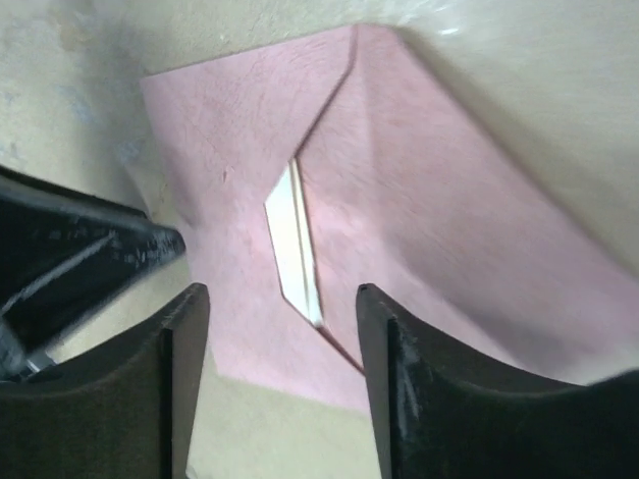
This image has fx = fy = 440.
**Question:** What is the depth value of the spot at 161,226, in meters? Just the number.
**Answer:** 0.192

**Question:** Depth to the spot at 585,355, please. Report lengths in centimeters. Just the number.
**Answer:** 15.3

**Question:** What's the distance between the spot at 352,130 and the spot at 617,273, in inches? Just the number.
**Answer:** 3.8

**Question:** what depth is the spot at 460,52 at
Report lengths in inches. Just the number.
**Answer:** 5.4

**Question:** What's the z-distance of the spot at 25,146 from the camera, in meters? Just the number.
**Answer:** 0.272

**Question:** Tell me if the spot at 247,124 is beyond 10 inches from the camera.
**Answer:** nope

